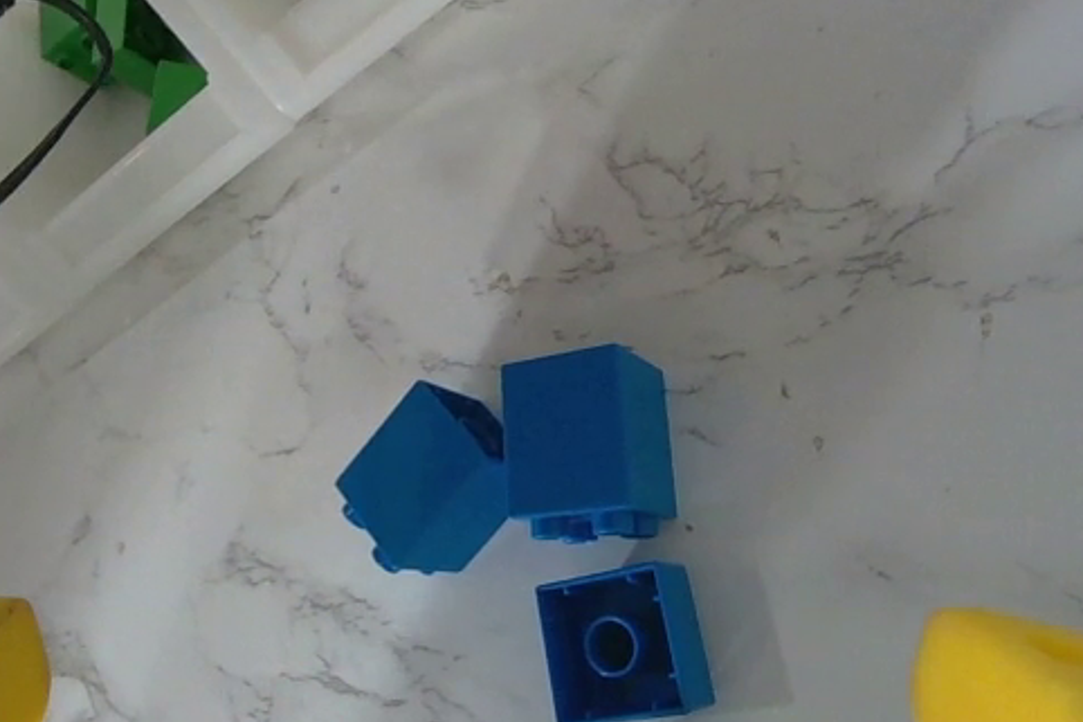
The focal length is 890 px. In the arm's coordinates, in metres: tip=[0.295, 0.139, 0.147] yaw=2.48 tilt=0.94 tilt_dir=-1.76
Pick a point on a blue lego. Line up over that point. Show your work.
Blue lego: at (587, 412)
Spot straight below the gripper: (795, 652)
Offset right in the image ≈ -0.033 m
Offset up in the image ≈ 0.053 m
Image right, in the arm's axes = (cos(yaw), sin(yaw)) = (cos(2.48), sin(2.48)) = (-0.789, 0.614)
Image up, in the arm's axes = (-sin(yaw), cos(yaw)) = (-0.614, -0.789)
Move = offset right · image right + offset up · image up = -0.033 · (-0.789, 0.614) + 0.053 · (-0.614, -0.789) = (-0.007, -0.062) m
Target = tip + move = (0.295, 0.139) + (-0.007, -0.062) = (0.288, 0.077) m
Length of the move = √((-0.007)² + (-0.062)²) = 0.062 m
Lined up to begin with (within 0.02 m)? 0.062 ≥ 0.02, so no
